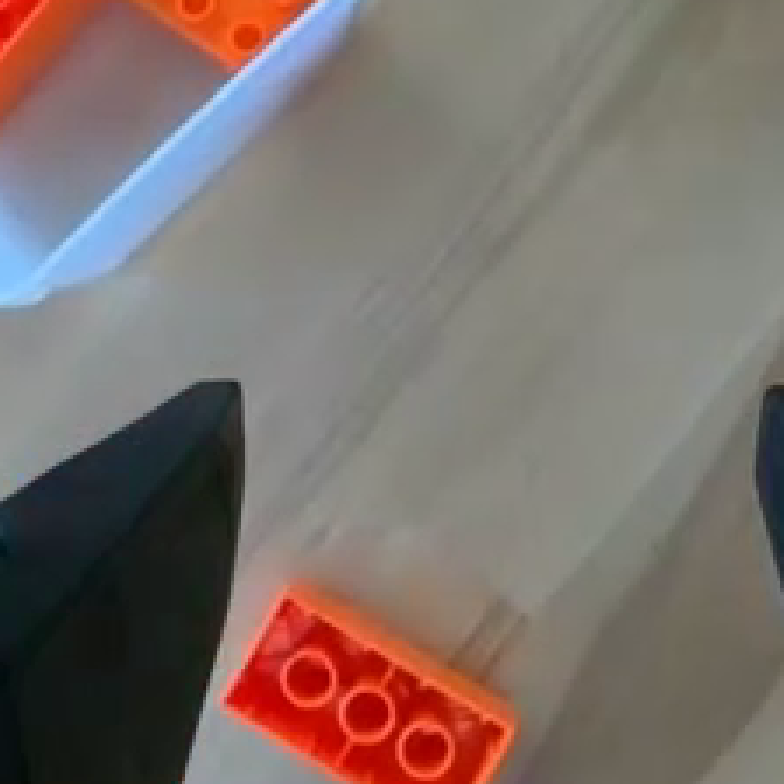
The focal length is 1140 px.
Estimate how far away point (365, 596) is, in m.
0.291
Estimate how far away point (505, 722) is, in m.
0.266
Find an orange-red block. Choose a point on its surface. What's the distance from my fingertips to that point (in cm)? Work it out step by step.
Where the fingertips would meet: at (521, 444), depth ~ 11.0 cm
Orange-red block: at (365, 708), depth ~ 27.0 cm
Forward = object depth - fingertip depth = 27.0 - 11.0 = 16.0 cm
Right of the fingertips ~ -2.2 cm
Down from the fingertips ~ 9.2 cm
Total distance = sqrt(forward**2 + right**2 + down**2) = sqrt(16.0**2 + (-2.2)**2 + 9.2**2) = 18.6 cm
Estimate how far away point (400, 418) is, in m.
0.295
